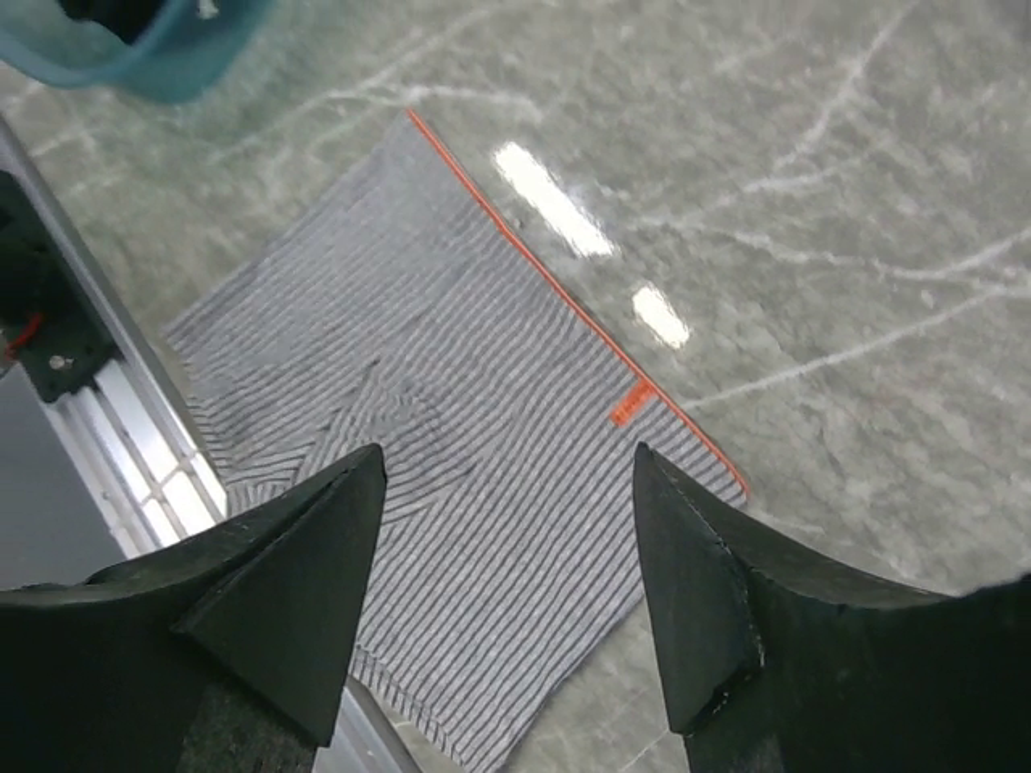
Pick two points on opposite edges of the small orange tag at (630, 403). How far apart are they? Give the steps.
Actual size ≈ 3.0 cm
Edge pixels: (614, 422), (650, 383)
Size in the image = √((650 - 614)² + (422 - 383)²) = 53 px
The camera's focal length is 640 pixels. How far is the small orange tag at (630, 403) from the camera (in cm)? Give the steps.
Depth = focal length · actual size / size in the image = 640 · 3.0 / 53 = 36.2 cm
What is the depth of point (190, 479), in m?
0.432
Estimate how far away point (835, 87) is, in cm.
35.5
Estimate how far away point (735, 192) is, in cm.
36.2
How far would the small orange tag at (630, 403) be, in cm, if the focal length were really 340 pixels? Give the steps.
Depth = focal length · actual size / size in the image = 340 · 3.0 / 53 = 19.2 cm
